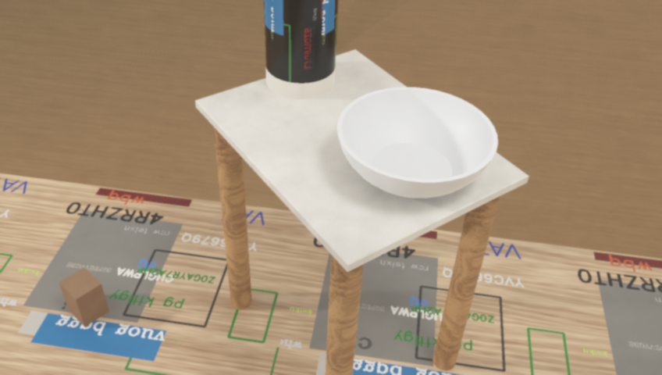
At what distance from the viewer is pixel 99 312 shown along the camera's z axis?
66.9cm

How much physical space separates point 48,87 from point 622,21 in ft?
7.73

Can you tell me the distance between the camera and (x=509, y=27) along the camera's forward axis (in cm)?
282.5

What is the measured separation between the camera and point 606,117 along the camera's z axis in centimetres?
233.9

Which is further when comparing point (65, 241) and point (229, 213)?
point (65, 241)

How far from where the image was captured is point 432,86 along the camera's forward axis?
8.052 feet

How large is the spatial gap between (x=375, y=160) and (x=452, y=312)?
18.0cm

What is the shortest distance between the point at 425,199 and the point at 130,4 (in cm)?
270.0

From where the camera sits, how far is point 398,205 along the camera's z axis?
454 mm

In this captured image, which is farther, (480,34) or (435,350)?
(480,34)

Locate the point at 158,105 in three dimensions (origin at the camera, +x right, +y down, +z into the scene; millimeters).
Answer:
(-595, -281, 2299)

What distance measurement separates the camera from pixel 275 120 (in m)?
0.52

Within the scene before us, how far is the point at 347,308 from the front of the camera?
0.46 metres

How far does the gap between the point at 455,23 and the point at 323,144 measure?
248.9cm

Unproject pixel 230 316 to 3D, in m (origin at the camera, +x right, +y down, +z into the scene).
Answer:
(-0.102, 0.131, 0.679)

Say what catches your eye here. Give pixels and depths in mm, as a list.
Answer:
- bowl (416, 141): 502 mm

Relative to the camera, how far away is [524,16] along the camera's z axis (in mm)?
2907
